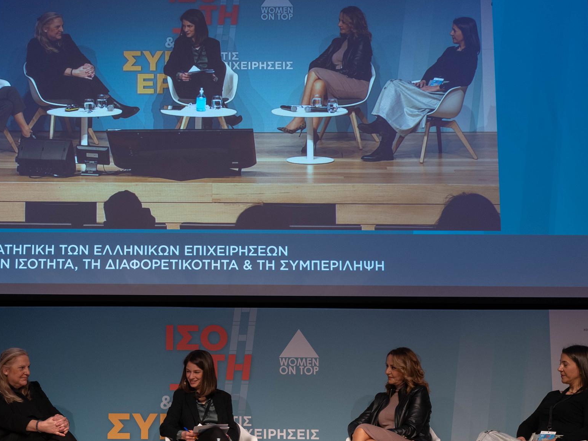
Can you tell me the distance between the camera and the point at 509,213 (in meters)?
6.22

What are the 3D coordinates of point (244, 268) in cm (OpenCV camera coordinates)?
(-32, 31, 606)

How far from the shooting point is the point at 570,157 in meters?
6.33

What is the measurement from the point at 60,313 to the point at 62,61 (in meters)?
1.68

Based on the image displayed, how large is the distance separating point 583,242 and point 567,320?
0.62 meters

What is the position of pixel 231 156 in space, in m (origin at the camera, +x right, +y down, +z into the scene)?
(-0.41, -0.41, 6.20)

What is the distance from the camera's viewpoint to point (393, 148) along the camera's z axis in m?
6.29

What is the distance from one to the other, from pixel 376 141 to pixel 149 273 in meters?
1.70

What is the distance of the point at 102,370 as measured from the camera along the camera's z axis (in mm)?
6310

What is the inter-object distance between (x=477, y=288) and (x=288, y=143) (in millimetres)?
1502

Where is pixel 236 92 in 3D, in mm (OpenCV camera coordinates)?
(-382, -833, 6276)

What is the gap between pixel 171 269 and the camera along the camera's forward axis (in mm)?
6023

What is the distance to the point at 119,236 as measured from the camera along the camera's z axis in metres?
6.01

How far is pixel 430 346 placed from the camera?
6.50 m

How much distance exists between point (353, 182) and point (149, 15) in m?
1.74

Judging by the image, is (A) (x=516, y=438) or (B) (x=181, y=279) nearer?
(A) (x=516, y=438)

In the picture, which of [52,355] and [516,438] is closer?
[516,438]

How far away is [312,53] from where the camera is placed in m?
6.36

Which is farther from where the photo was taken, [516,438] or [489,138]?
[489,138]

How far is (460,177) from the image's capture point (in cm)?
626

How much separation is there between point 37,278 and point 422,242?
8.03 feet
